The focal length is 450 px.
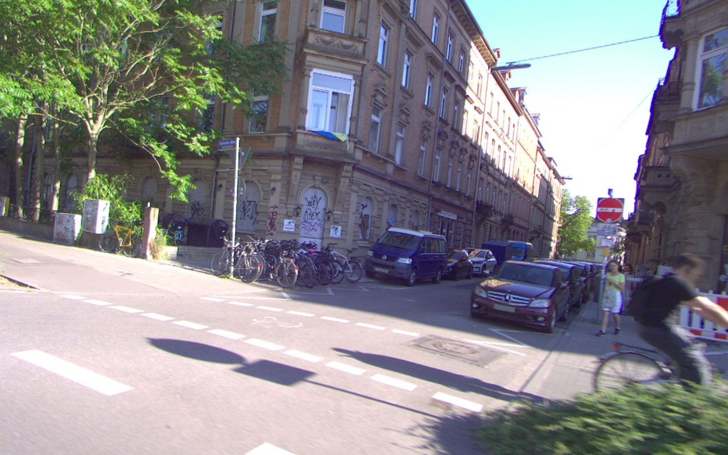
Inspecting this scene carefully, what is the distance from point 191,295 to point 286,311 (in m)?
2.35

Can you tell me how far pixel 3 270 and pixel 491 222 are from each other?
126ft

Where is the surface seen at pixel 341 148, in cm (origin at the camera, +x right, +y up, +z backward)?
(-90, 302, -1802)

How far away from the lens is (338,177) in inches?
749

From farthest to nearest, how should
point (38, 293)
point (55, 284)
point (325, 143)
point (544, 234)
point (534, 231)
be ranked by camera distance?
point (544, 234) > point (534, 231) > point (325, 143) > point (55, 284) > point (38, 293)

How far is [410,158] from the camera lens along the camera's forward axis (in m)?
25.1

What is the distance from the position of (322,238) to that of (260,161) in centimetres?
409

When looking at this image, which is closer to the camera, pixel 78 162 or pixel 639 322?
pixel 639 322

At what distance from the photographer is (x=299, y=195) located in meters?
18.7

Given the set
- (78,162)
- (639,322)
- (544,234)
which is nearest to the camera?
(639,322)

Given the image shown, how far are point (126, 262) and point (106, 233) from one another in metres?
2.07

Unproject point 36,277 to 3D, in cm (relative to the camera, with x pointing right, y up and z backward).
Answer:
(-689, -100, -906)

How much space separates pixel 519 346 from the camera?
8.06m

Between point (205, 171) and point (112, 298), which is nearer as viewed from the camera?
point (112, 298)

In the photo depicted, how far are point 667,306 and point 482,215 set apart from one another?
33444 millimetres

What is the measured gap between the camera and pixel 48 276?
926 centimetres

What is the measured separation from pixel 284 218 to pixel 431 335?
11.9 meters

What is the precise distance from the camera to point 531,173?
5979 cm

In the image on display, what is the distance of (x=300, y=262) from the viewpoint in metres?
12.3

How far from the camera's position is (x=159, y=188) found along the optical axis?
2248cm

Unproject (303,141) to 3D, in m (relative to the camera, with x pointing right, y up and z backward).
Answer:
(-2.38, 3.24, -17.58)

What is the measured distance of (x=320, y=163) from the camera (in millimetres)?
18661

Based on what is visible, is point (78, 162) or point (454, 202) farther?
point (454, 202)
